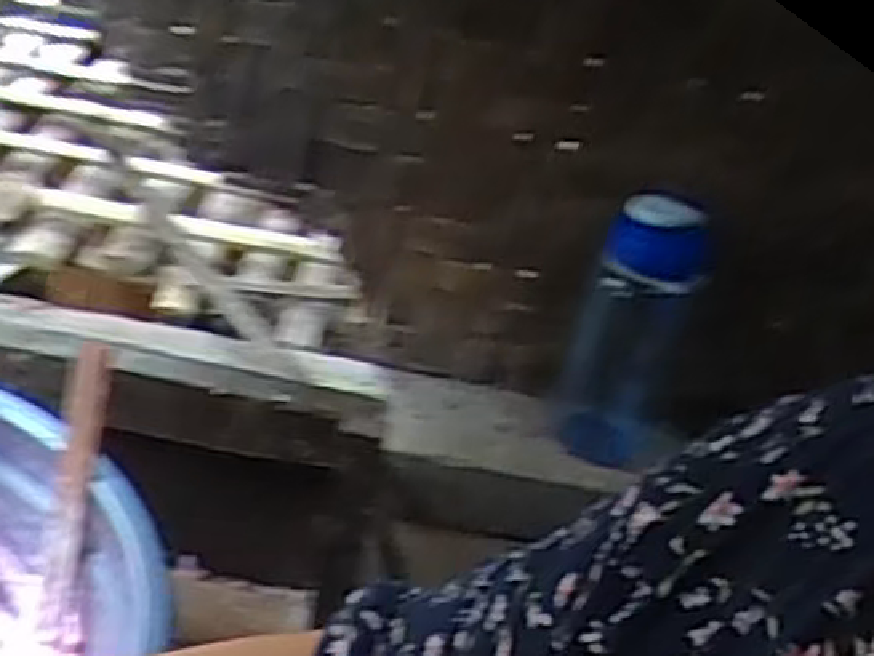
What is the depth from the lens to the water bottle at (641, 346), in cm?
80.6
